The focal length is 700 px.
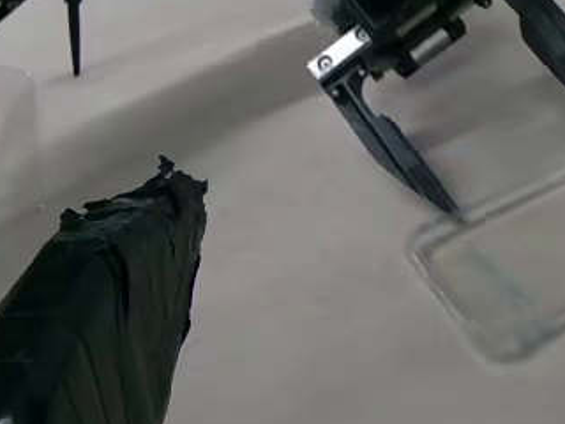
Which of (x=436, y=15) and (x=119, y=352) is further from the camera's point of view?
(x=436, y=15)

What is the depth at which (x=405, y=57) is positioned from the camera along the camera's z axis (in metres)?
0.274

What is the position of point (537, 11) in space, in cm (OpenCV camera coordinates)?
(10.2, -8.0, 26.4)

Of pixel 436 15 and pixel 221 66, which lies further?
pixel 221 66

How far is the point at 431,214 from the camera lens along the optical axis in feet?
0.842

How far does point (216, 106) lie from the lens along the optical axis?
13.42 inches

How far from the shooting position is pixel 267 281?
0.254m

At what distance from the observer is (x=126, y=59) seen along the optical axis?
0.404m

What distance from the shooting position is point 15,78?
0.417 m

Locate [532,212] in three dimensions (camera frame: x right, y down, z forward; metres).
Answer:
(0.090, 0.000, 0.244)

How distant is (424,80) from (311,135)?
0.059m

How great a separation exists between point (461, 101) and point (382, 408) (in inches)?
5.72

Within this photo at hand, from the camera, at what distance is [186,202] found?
96 millimetres

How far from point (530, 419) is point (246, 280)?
10.9cm

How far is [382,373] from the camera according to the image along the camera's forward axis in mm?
216

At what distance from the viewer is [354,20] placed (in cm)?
26.7

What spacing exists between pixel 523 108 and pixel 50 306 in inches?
9.98

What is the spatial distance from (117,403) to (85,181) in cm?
26.3

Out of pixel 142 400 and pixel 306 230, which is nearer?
pixel 142 400

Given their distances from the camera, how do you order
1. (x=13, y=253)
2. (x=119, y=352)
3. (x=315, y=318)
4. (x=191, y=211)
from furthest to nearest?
(x=13, y=253) > (x=315, y=318) > (x=191, y=211) > (x=119, y=352)

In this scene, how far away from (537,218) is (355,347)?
0.265 ft

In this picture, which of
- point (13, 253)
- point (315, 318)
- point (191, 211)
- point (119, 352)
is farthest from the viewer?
point (13, 253)

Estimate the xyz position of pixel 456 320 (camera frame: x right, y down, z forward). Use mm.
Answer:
(56, 35, 223)
